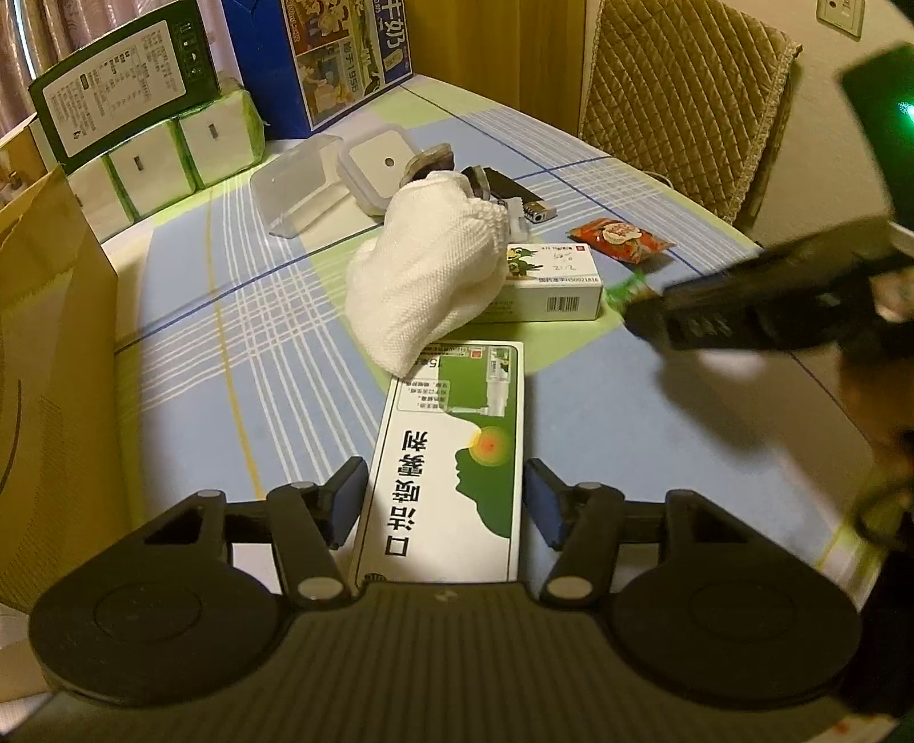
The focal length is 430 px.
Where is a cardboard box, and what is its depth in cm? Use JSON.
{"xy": [312, 60], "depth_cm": 39.4}
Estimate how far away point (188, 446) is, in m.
0.200
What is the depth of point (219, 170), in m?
0.394
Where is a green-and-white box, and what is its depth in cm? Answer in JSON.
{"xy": [443, 499], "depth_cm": 13.7}
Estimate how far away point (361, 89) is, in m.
0.495
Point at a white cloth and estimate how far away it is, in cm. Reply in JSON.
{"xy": [436, 264], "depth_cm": 16.7}
